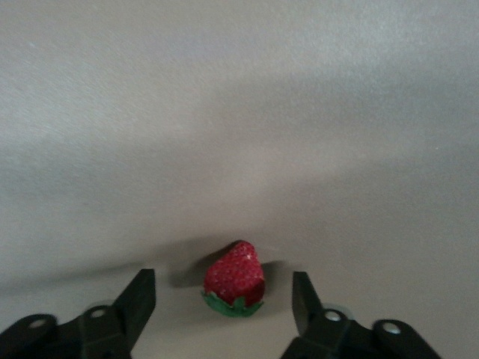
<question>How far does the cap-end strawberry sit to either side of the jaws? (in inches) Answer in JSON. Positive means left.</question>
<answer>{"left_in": -0.3}</answer>
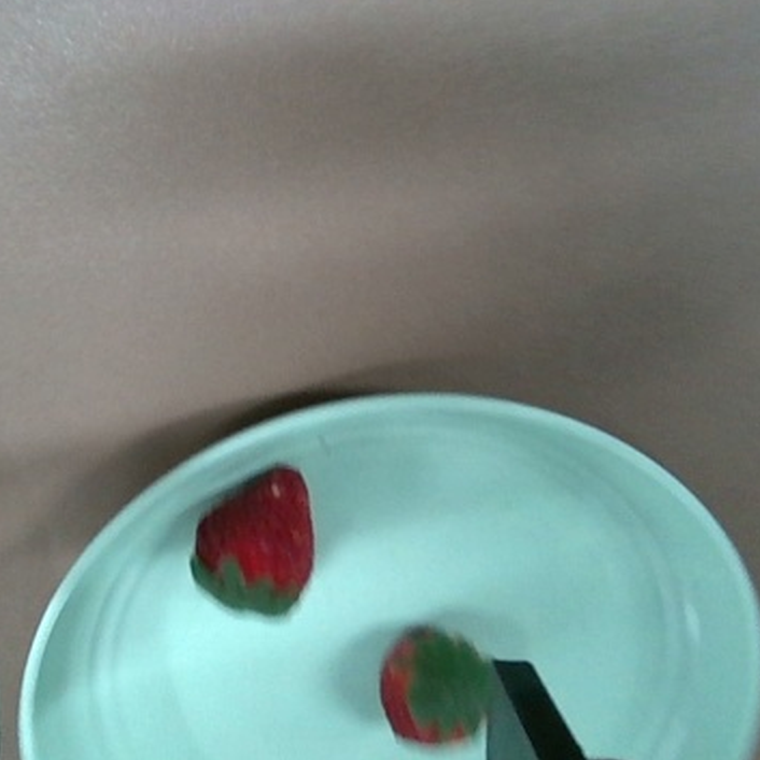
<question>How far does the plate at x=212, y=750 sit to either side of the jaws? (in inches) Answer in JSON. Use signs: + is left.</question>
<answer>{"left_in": 0.6}</answer>
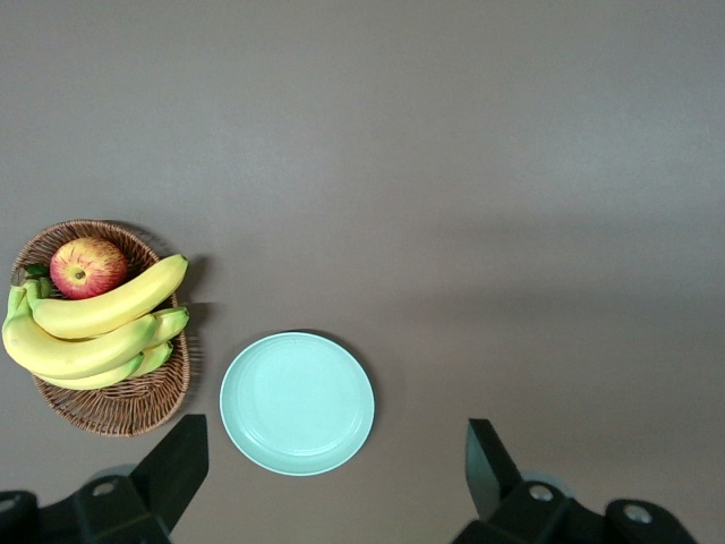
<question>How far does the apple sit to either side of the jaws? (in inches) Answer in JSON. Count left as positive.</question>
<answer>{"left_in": 11.7}</answer>
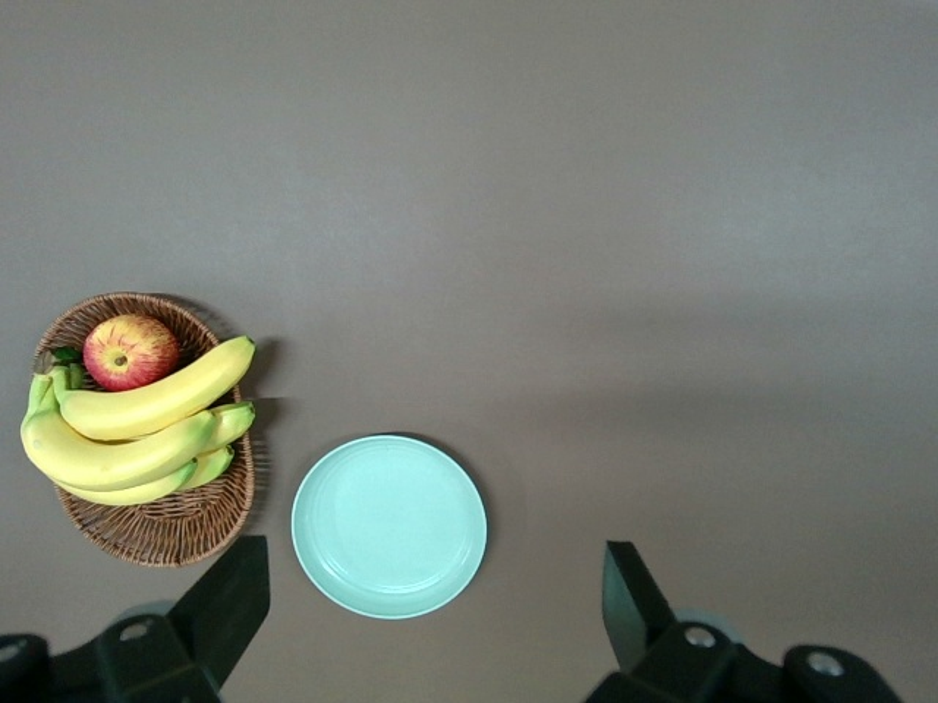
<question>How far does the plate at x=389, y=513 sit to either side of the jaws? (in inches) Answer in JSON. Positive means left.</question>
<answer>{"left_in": 3.1}</answer>
